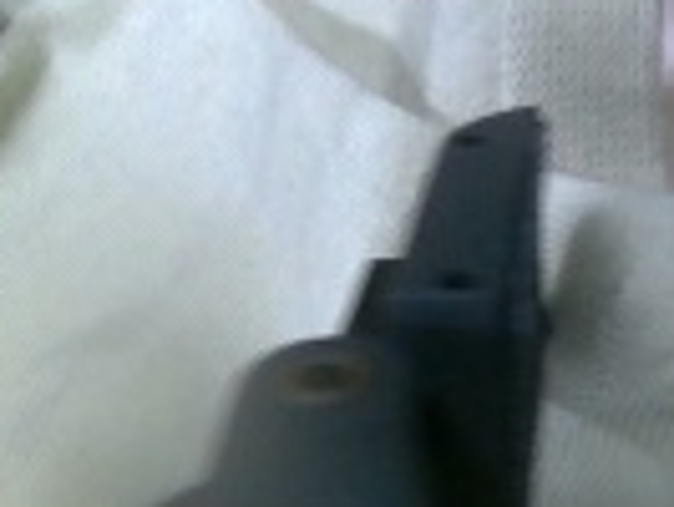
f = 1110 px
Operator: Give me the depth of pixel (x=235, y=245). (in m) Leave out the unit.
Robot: 0.133
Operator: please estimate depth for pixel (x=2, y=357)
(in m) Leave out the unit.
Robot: 0.148
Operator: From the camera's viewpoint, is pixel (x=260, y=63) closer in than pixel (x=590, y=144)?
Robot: no
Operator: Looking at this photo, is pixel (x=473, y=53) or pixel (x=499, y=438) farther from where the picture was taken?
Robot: pixel (x=473, y=53)
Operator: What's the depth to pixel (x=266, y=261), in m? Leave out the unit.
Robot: 0.129
